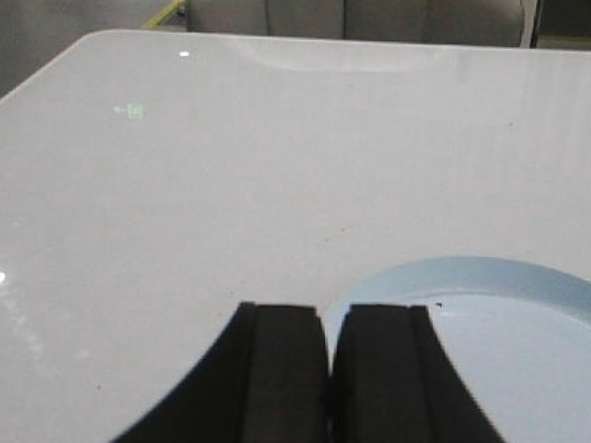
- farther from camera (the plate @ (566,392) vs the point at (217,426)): the plate @ (566,392)
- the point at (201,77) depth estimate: 75.3cm
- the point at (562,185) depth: 54.4cm
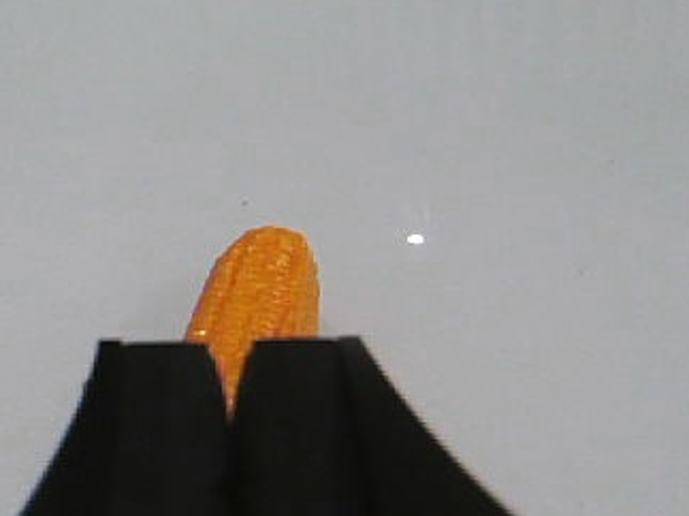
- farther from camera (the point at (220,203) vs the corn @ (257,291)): the point at (220,203)
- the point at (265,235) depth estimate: 37.1cm
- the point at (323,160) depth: 48.4cm
